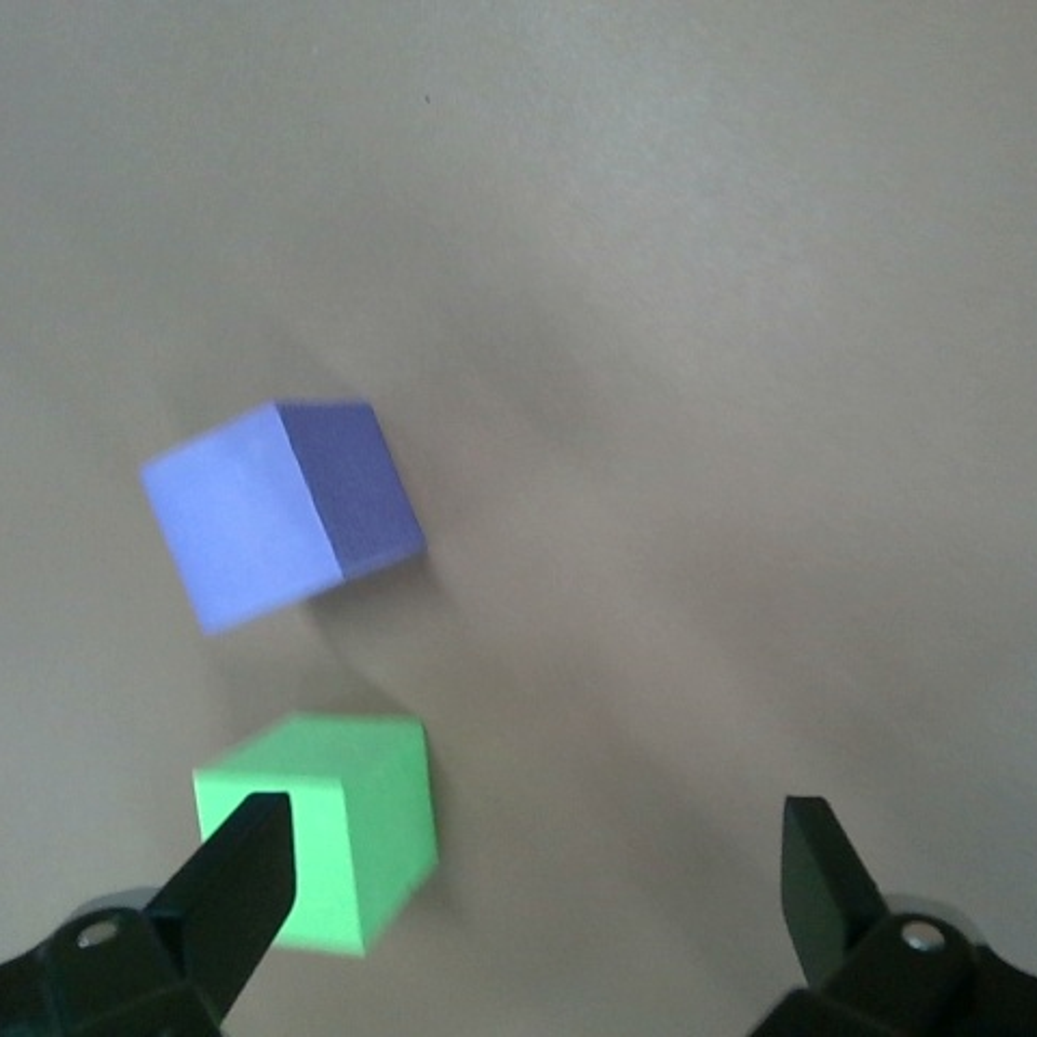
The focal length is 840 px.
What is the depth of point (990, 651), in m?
0.274
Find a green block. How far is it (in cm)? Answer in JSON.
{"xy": [355, 772], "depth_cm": 28.8}
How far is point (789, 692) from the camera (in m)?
0.293
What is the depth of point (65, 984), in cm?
9.5
